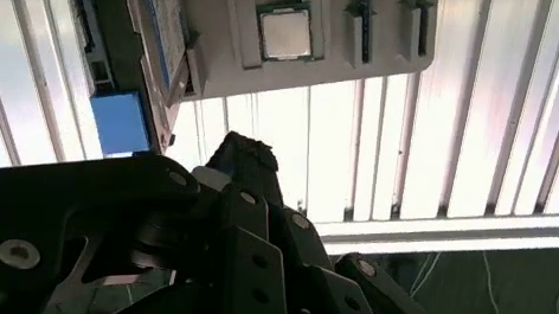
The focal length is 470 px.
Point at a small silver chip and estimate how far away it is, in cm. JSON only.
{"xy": [286, 36], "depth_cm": 31.5}
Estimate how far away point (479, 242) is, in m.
0.412
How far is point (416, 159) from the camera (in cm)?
37.8
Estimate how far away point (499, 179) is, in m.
0.385
